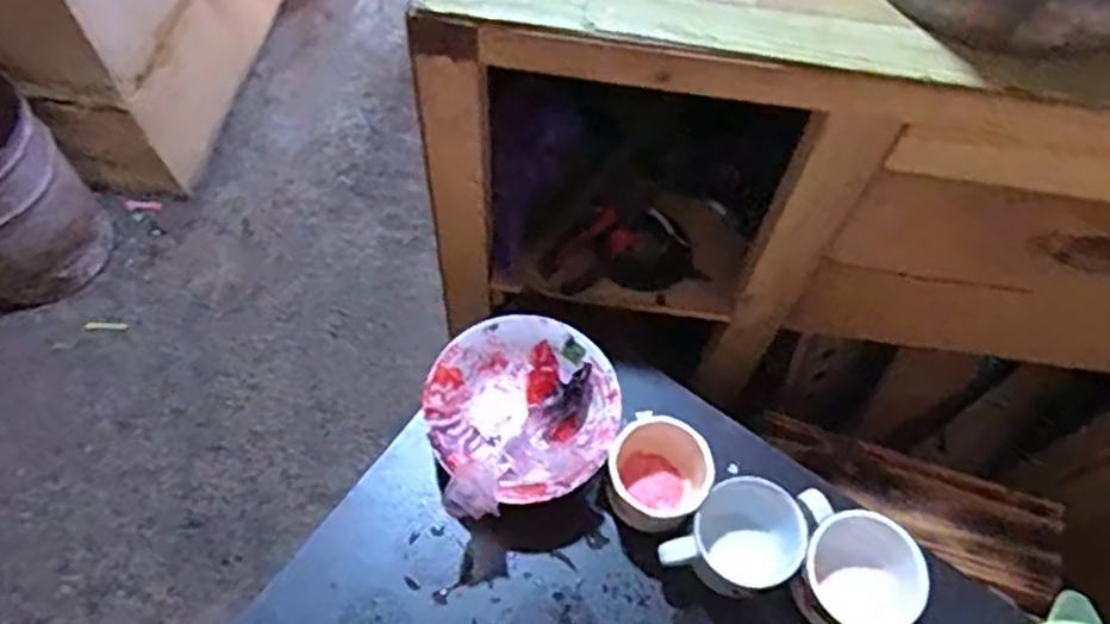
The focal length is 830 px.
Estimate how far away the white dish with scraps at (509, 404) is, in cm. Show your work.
Opposite edges: (497, 316), (497, 515)
True size ~ 16.1 cm
Size in pixels = 515 - 316 = 199 px
Depth = focal length * true size / size in pixels = 830 * 16.1 / 199 = 67.2 cm
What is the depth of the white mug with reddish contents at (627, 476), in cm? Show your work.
Opposite edges: (649, 411), (649, 533)
True size ~ 9.6 cm
Size in pixels = 533 - 411 = 122 px
Depth = focal length * true size / size in pixels = 830 * 9.6 / 122 = 65.3 cm
